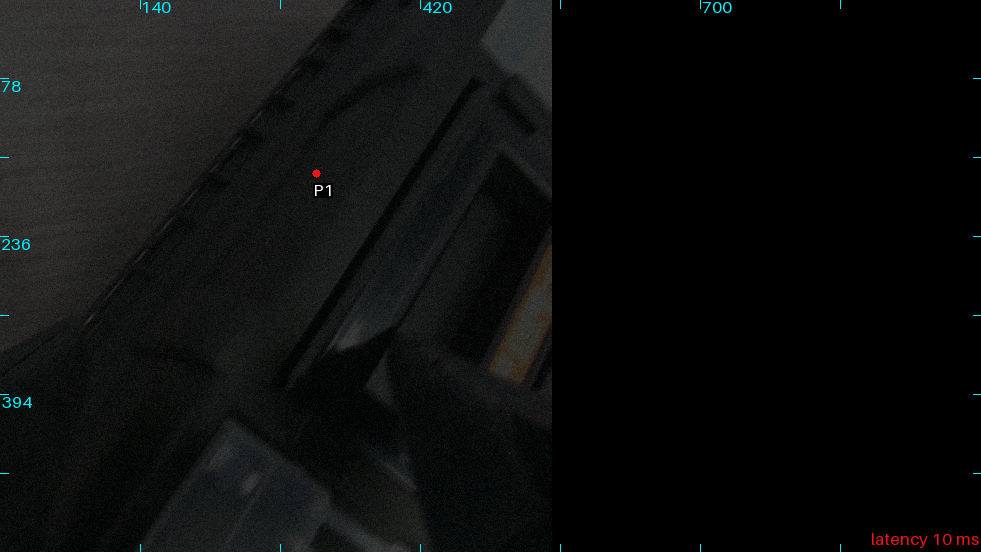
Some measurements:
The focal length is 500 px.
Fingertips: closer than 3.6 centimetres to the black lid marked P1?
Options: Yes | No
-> No
